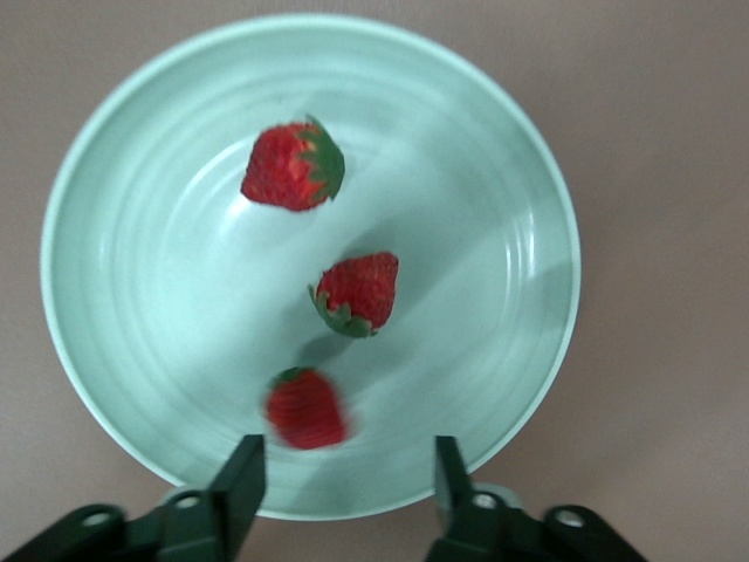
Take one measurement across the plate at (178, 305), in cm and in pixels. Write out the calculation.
Real size ~ 19.5 cm
Edge pixels: (58, 176), (564, 352)
Apparent size = sqrt((564 - 58)**2 + (352 - 176)**2) = 536 px
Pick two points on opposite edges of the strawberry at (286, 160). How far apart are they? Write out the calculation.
Real size ~ 3.3 cm
Edge pixels: (253, 150), (342, 178)
Apparent size = sqrt((342 - 253)**2 + (178 - 150)**2) = 93 px
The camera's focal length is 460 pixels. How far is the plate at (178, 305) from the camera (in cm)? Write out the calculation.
Depth = focal length * real size / apparent size = 460 * 19.5 / 536 = 16.7 cm
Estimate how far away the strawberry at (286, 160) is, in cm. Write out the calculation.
Depth = focal length * real size / apparent size = 460 * 3.3 / 93 = 16.3 cm
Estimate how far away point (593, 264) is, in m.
0.203
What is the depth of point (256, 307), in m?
0.189
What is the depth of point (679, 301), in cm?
21.3
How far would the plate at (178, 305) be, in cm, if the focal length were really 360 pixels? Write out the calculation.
Depth = focal length * real size / apparent size = 360 * 19.5 / 536 = 13.1 cm
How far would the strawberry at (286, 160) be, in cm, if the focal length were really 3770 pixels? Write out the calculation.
Depth = focal length * real size / apparent size = 3770 * 3.3 / 93 = 133.8 cm
